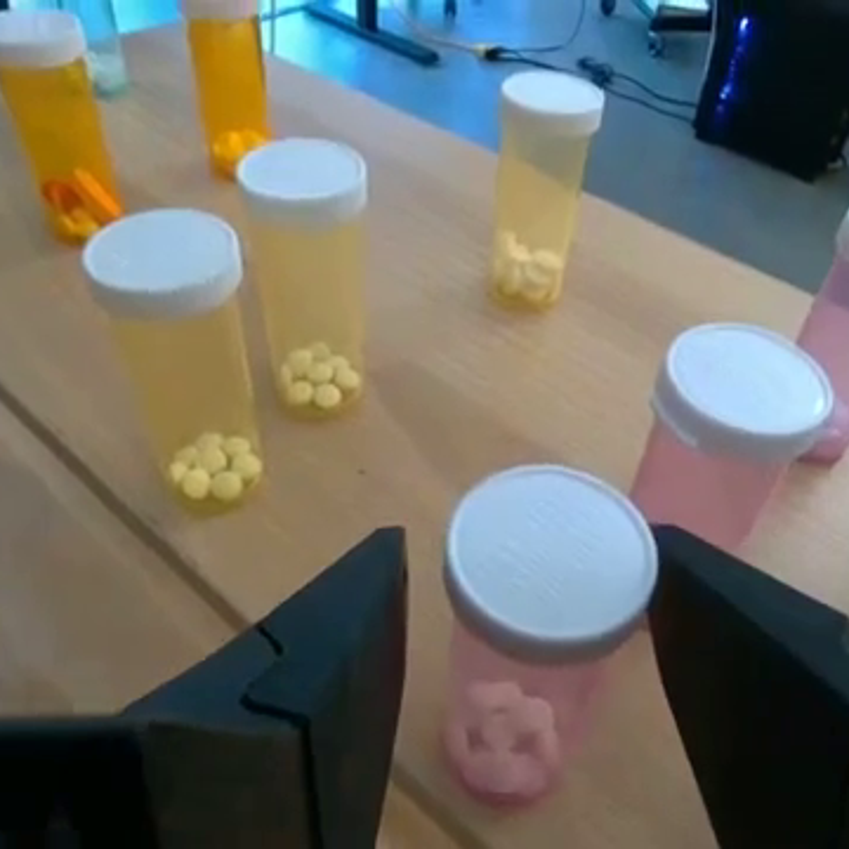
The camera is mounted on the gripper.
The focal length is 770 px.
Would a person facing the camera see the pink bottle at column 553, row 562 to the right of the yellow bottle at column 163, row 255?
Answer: no
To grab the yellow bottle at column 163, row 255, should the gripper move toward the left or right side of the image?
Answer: left
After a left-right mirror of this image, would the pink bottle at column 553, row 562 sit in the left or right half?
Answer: left
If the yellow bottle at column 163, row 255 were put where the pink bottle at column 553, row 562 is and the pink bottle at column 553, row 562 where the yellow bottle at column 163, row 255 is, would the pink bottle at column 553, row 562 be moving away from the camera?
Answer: yes
